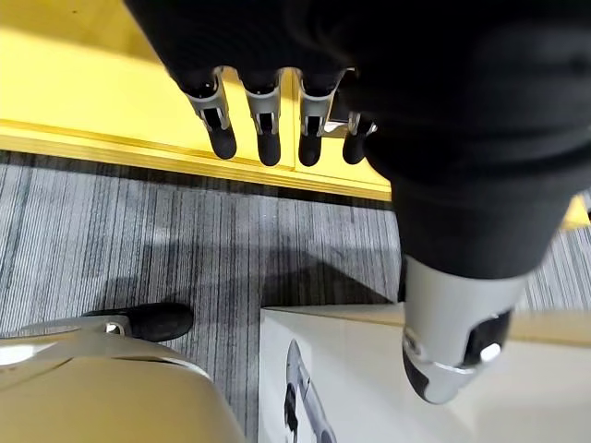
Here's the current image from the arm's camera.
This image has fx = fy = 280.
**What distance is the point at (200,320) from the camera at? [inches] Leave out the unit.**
21.1

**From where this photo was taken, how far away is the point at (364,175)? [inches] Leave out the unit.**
19.6

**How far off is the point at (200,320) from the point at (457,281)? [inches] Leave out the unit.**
21.4

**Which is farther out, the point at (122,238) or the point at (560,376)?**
point at (122,238)

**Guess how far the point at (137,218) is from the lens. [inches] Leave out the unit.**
21.1

